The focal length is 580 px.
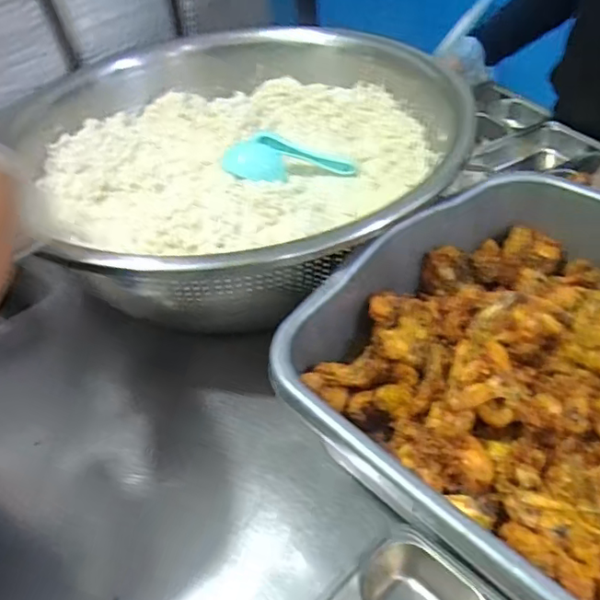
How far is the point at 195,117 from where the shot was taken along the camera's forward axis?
1057 mm

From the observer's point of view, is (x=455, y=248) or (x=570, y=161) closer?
(x=455, y=248)

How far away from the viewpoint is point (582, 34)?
93.0 centimetres

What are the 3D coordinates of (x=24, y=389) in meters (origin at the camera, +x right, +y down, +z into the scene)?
(-0.436, 0.142, 0.914)

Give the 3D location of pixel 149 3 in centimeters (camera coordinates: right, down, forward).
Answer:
(-28.8, -56.8, 112.1)

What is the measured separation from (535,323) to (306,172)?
0.478 m

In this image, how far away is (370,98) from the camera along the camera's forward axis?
3.333 ft

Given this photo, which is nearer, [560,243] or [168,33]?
[560,243]

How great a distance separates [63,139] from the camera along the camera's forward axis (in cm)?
96.7

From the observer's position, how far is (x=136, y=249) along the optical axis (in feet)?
2.607

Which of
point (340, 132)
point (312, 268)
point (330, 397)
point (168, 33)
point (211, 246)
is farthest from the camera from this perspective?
point (168, 33)

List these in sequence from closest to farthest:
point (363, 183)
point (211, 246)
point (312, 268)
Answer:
point (312, 268) < point (211, 246) < point (363, 183)

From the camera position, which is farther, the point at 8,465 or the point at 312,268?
the point at 8,465

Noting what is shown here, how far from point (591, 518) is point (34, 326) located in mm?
785

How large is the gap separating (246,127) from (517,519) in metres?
0.770

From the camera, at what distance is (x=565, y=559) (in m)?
0.386

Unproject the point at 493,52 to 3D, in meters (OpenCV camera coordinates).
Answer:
(0.375, -0.479, 1.147)

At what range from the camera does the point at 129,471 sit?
673 mm

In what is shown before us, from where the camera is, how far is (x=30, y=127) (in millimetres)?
928

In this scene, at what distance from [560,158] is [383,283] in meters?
0.547

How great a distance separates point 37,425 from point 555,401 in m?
0.800

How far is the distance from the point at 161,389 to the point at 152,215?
0.855 ft

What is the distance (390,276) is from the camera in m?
0.646
